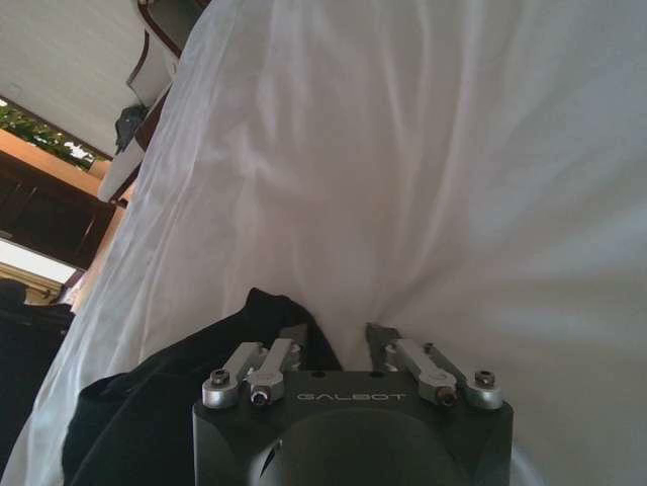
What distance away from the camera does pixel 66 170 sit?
14.876ft

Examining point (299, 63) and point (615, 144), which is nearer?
point (615, 144)

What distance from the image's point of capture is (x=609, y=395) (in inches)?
4.20

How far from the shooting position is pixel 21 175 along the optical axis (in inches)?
161.38

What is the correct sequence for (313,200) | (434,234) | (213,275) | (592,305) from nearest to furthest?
(592,305)
(434,234)
(313,200)
(213,275)

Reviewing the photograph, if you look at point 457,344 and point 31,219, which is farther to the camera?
point 31,219

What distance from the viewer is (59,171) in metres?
4.427

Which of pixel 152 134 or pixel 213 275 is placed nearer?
pixel 213 275

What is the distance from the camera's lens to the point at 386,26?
0.937 ft

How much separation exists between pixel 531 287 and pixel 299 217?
157 millimetres

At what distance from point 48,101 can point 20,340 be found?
213.7cm

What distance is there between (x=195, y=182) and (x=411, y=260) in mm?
325

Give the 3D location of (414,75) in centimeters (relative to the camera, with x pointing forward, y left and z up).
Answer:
(23.6, -5.8, 10.3)

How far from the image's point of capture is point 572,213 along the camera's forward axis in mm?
135

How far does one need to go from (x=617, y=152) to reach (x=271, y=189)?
0.225 meters

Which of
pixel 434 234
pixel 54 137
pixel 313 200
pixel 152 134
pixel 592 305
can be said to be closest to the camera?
pixel 592 305

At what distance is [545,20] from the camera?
7.02 inches

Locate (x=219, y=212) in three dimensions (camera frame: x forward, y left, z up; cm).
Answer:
(36.5, 9.1, 3.3)

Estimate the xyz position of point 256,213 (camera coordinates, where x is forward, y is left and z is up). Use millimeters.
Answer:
(313, 49, 27)

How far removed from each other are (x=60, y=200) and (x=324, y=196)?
4935 mm

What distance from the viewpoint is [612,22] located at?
0.506 ft

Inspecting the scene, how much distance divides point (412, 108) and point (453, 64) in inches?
1.21

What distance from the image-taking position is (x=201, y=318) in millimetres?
303
